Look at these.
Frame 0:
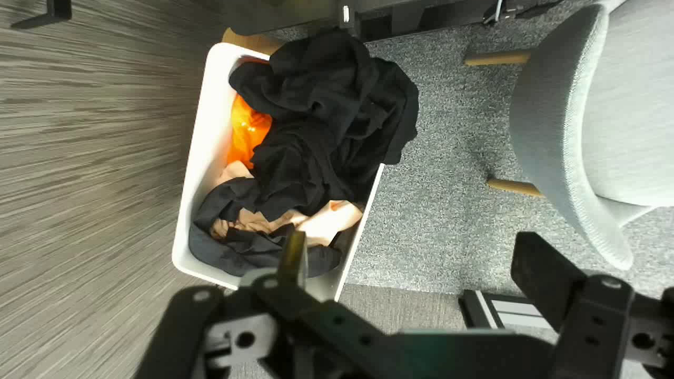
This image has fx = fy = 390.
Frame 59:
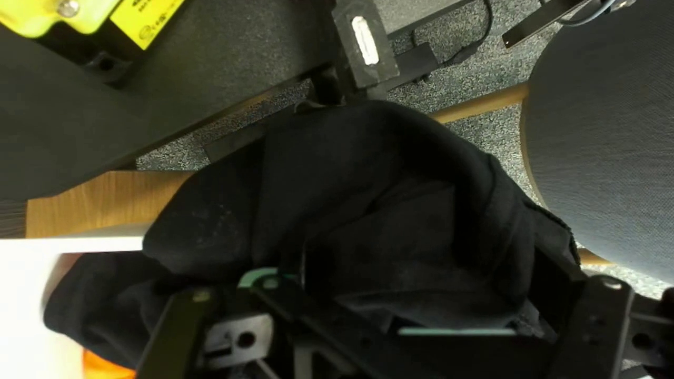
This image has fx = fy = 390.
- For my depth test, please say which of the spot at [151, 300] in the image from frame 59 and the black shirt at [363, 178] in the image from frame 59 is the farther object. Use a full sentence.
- From the camera's viewpoint, the farther of the spot at [151, 300] in the image from frame 59 and the black shirt at [363, 178] in the image from frame 59 is the spot at [151, 300] in the image from frame 59.
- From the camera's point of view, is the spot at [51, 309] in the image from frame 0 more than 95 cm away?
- no
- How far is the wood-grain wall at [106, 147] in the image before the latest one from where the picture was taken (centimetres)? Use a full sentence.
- The wood-grain wall at [106, 147] in the image before the latest one sits 69.9 cm from the camera.
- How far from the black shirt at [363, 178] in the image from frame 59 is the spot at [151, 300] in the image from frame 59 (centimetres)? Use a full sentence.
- The spot at [151, 300] in the image from frame 59 and the black shirt at [363, 178] in the image from frame 59 sit about 16.3 cm from each other.
